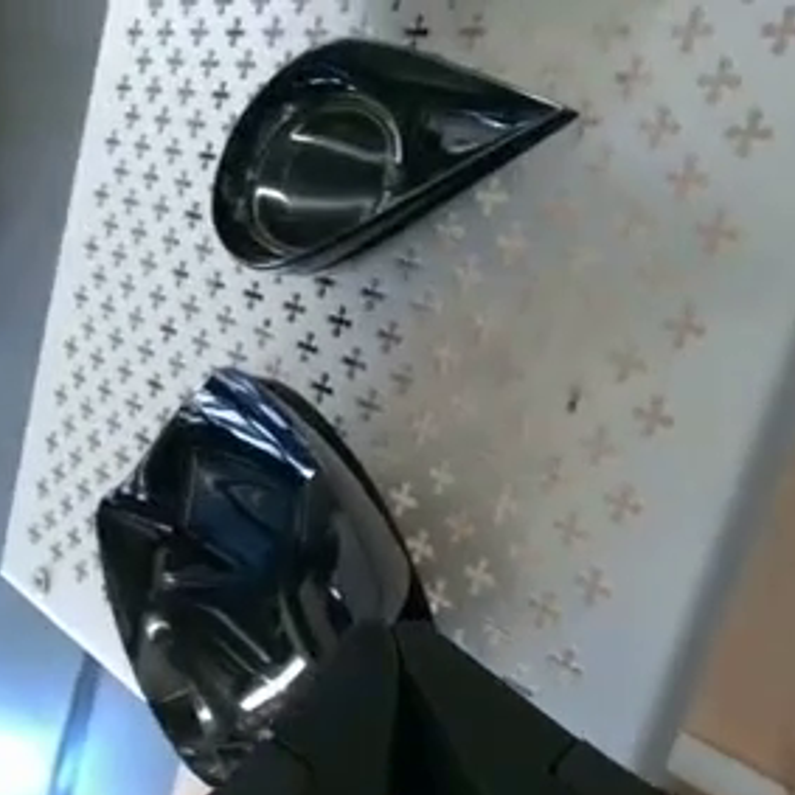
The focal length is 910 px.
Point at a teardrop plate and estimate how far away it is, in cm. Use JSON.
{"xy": [358, 155], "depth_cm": 18.8}
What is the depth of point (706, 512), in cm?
15.0
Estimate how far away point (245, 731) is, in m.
0.158
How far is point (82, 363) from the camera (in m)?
0.285
